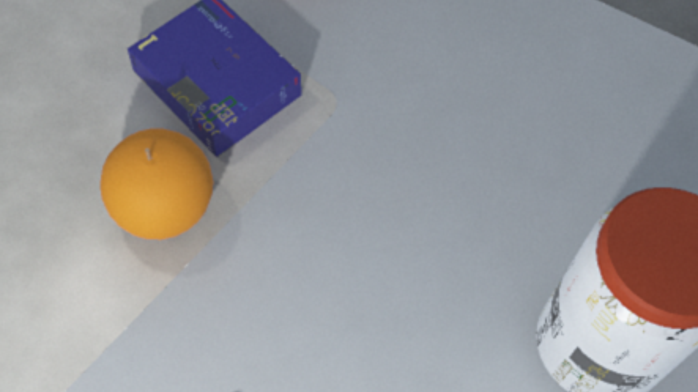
1. What's the distance between the point at (646, 332) and the point at (594, 358), in cm?
5.6 centimetres.
2. How much is the distance from the point at (620, 235) to the jar at (642, 295), in cm?
3.1 centimetres.
3. What's the depth to the jar at (642, 295), in cm?
45.0 centimetres.
4. Which one is less deep in the scene, the point at (620, 235) or the point at (555, 364)?
The point at (620, 235).
5. depth of the point at (106, 115)
Measure in cm.
65.0 centimetres.
